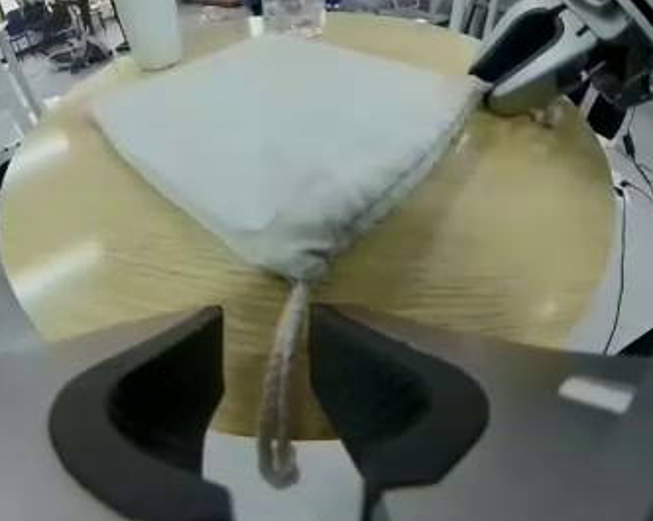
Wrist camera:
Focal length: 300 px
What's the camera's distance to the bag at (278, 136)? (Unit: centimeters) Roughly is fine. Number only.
17

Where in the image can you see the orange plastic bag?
not in view

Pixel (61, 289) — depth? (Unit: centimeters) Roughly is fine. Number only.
11

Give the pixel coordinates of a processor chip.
not visible

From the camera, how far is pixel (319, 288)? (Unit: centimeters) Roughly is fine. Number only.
13

